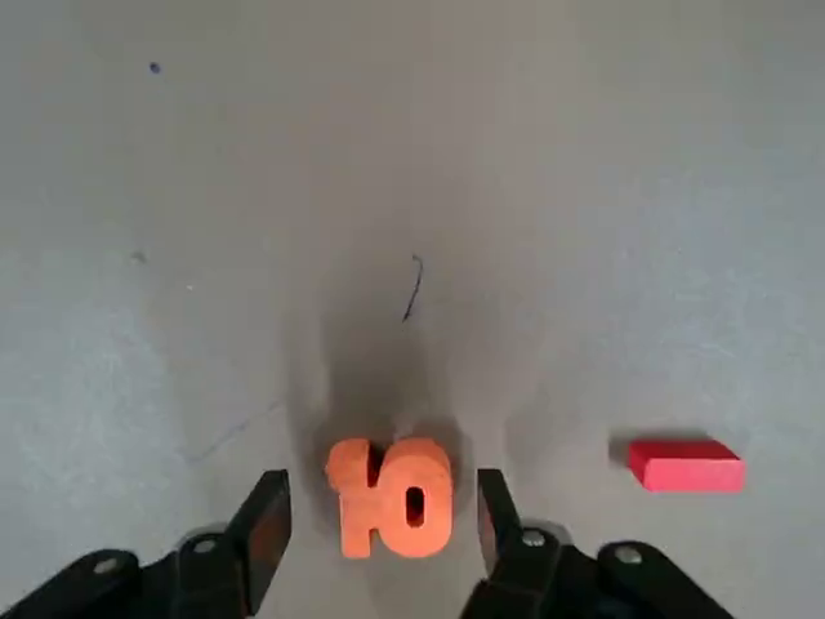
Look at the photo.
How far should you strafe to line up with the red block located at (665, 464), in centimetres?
8.8 to the right
